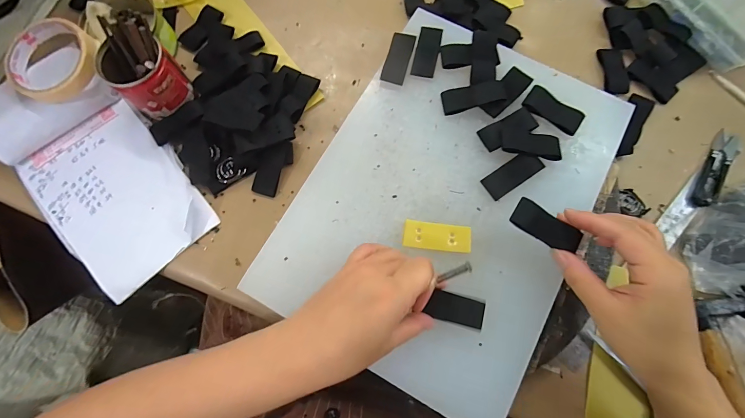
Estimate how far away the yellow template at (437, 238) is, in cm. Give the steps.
Edges: (403, 232), (471, 240)
Actual size ≈ 6.5 cm
Size in the image = √((471 − 403)² + (240 − 232)²) = 68 px
Focal length ≈ 320 px
Depth = focal length × actual size / size in the image = 320 × 6.5 / 68 = 30.6 cm
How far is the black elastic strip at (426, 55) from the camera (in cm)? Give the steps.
Edges: (432, 28), (421, 77)
Actual size ≈ 5.5 cm
Size in the image = √((432 − 421)² + (77 − 28)²) = 50 px
Depth = focal length × actual size / size in the image = 320 × 5.5 / 50 = 35.2 cm
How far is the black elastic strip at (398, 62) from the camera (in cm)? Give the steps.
Edges: (405, 33), (390, 83)
Actual size ≈ 5.6 cm
Size in the image = √((405 − 390)² + (83 − 33)²) = 52 px
Depth = focal length × actual size / size in the image = 320 × 5.6 / 52 = 34.5 cm
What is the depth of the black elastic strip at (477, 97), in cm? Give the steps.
Edges: (442, 104), (504, 88)
Actual size ≈ 6.6 cm
Size in the image = √((504 − 442)² + (104 − 88)²) = 64 px
Depth = focal length × actual size / size in the image = 320 × 6.6 / 64 = 33.0 cm
